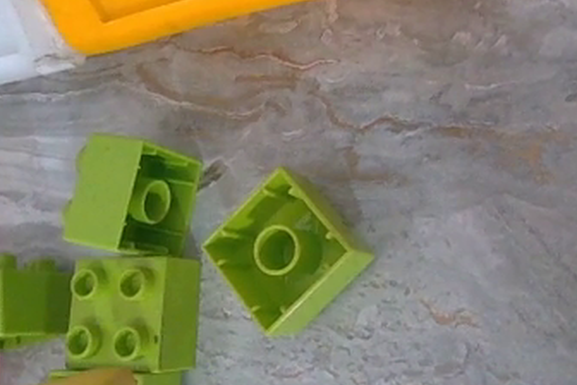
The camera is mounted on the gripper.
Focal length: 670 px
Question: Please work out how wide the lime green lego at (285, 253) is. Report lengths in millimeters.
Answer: 36 mm

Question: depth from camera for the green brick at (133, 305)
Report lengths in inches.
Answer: 7.4 in

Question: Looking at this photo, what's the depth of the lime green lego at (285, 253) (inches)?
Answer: 7.4 in

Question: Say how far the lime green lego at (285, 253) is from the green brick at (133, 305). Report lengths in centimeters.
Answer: 4.6 cm

